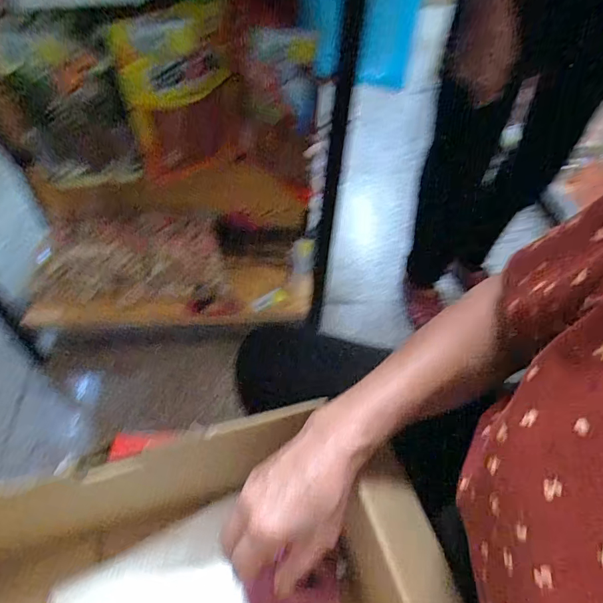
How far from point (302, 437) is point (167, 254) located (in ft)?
2.451

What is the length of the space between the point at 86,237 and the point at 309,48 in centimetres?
59.2

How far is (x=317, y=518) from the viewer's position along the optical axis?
28.1 cm

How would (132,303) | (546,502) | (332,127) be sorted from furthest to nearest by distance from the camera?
(132,303), (332,127), (546,502)

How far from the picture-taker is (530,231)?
1.292 meters

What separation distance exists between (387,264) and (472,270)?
0.724ft

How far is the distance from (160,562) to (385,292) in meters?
0.906

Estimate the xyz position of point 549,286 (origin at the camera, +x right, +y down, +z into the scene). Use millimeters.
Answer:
(149, -8, 269)

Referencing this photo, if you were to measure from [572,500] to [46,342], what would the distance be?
1092 millimetres

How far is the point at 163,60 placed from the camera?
2.225 feet

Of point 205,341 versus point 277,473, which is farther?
point 205,341

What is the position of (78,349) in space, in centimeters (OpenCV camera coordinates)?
(-55.7, 12.1, 102.8)

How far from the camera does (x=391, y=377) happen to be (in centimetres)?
35.5

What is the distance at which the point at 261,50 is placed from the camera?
0.792 m

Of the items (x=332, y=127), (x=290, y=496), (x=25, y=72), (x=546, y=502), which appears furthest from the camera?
(x=332, y=127)

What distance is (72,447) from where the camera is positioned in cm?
95.5

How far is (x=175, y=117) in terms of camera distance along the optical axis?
0.807 m

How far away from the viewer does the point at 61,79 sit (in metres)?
0.676

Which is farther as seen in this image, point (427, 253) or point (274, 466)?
point (427, 253)

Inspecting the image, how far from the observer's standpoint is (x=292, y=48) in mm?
597

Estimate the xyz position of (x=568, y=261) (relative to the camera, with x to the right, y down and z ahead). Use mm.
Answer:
(157, -23, 265)

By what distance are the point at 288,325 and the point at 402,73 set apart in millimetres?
585

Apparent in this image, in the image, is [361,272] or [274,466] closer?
[274,466]
